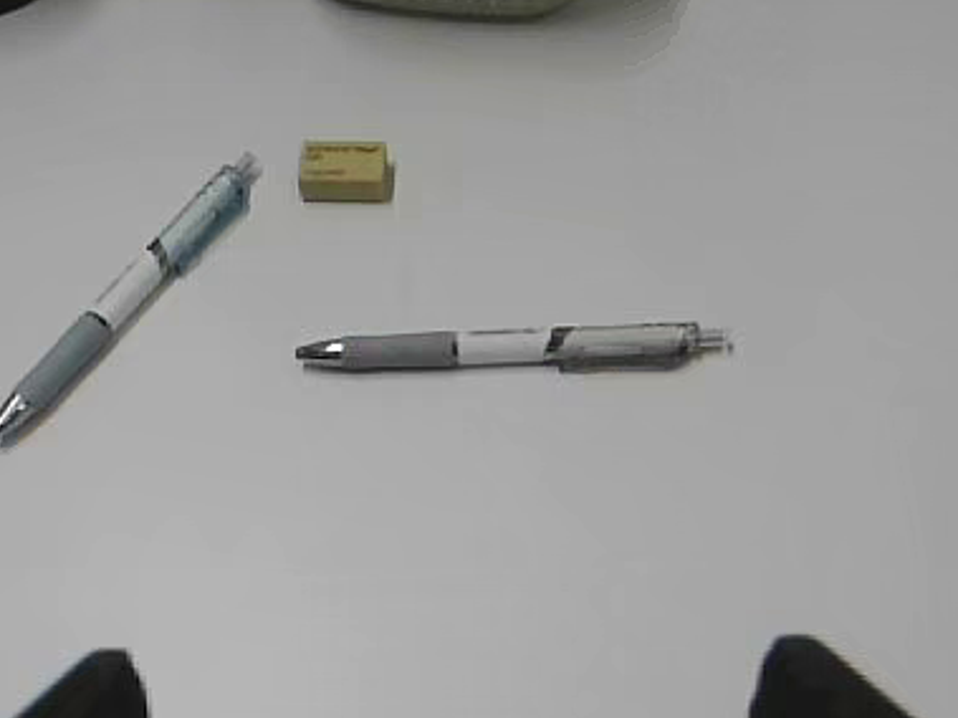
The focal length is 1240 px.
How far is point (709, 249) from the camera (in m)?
0.45
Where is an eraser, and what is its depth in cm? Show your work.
Pixel: (342, 173)
Edges: (302, 171), (393, 171)
Size in the image = 393 - 302 = 91 px
True size ~ 3.3 cm
Depth = focal length * true size / size in the image = 1240 * 3.3 / 91 = 45.0 cm
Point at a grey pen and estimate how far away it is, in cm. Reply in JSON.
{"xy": [218, 206], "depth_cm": 45.1}
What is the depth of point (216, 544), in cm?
38.1
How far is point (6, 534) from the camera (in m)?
0.38
